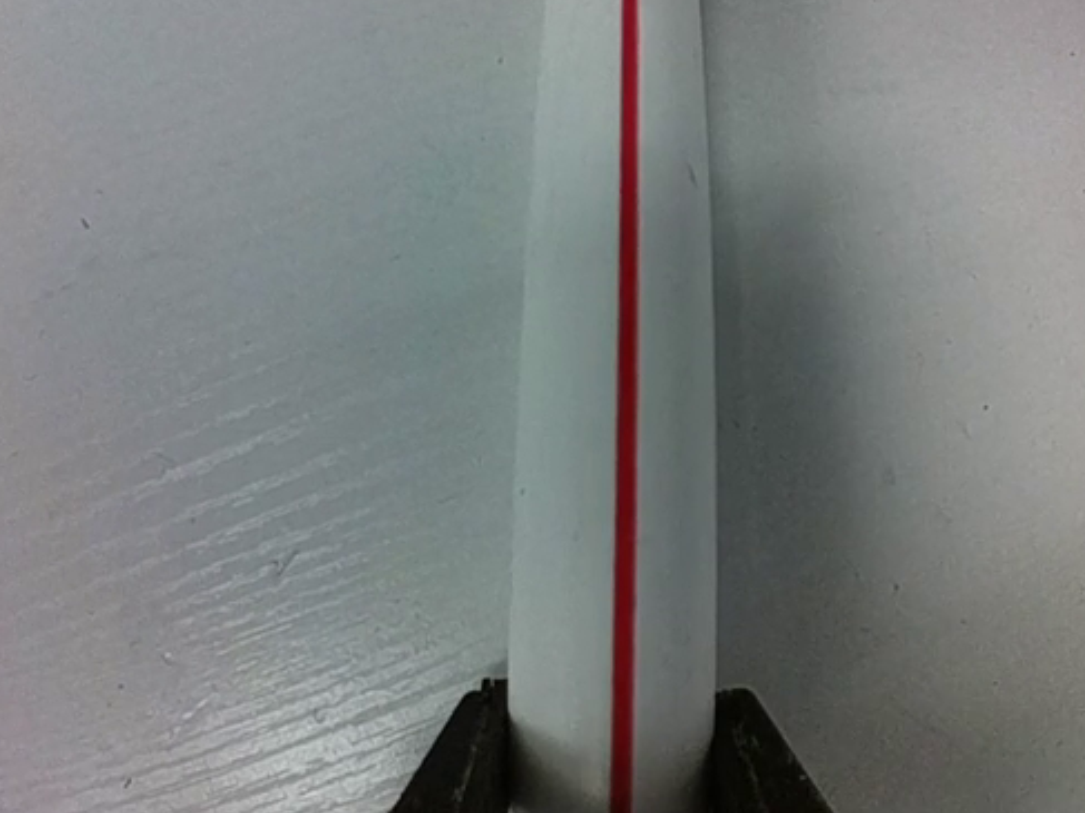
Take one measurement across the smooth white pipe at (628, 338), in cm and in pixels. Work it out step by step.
True size: about 2.7 cm
Opposite edges: (522, 338), (711, 338)
Size in the image = 711 - 522 = 189 px
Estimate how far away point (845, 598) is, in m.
0.105
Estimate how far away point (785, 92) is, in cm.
13.1
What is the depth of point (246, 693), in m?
0.093
